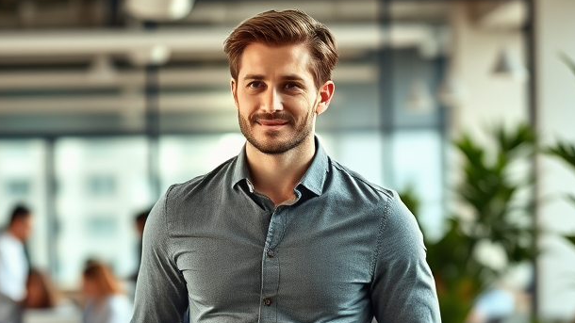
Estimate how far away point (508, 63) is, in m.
10.164
